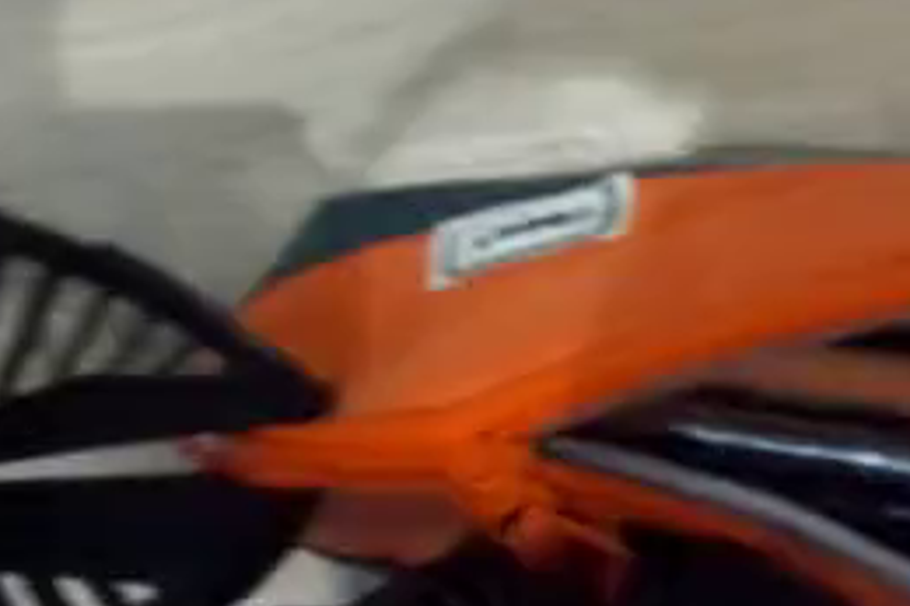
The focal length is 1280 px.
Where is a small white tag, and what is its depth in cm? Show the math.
Position in the image: (502, 232)
Edge pixels: (431, 258), (632, 197)
Size in the image = √((632 − 431)² + (258 − 197)²) = 210 px
Real size ≈ 3.7 cm
Depth = focal length × real size / size in the image = 1280 × 3.7 / 210 = 22.6 cm
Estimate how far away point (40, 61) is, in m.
0.269
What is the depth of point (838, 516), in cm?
23.6
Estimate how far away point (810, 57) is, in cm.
25.5
